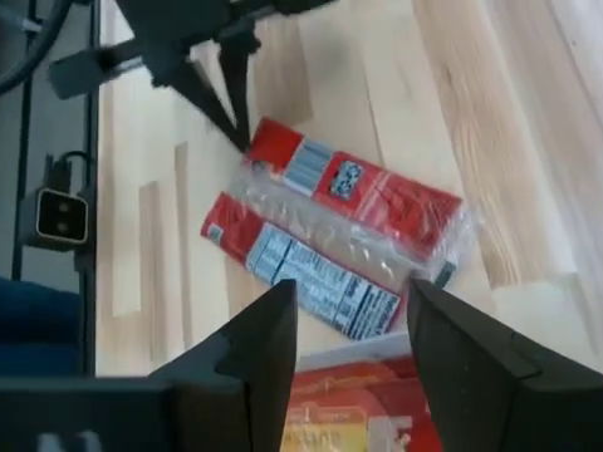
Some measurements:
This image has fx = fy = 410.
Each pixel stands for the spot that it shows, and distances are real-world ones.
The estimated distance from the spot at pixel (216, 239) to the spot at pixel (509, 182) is 197mm.
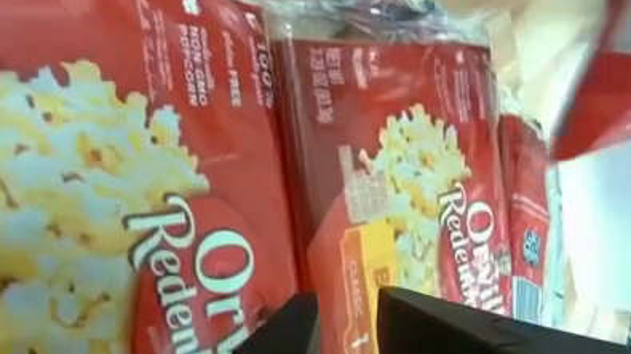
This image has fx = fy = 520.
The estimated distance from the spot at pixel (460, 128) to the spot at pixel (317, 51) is 73mm.
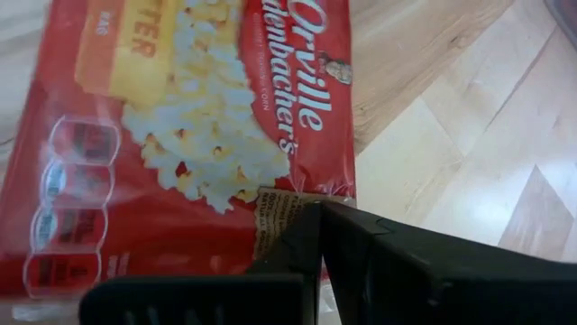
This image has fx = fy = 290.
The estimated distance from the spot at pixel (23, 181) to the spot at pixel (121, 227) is 25mm.
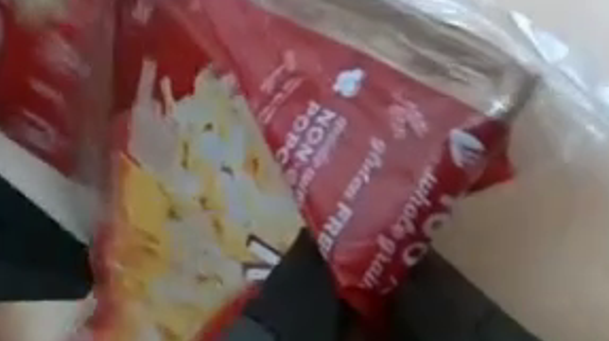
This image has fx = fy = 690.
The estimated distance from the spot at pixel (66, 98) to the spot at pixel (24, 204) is 28mm.
